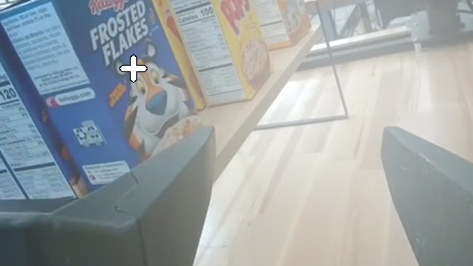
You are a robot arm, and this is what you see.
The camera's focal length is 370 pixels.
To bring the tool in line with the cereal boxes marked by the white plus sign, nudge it left.
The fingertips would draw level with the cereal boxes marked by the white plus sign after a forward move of 10 centimetres.
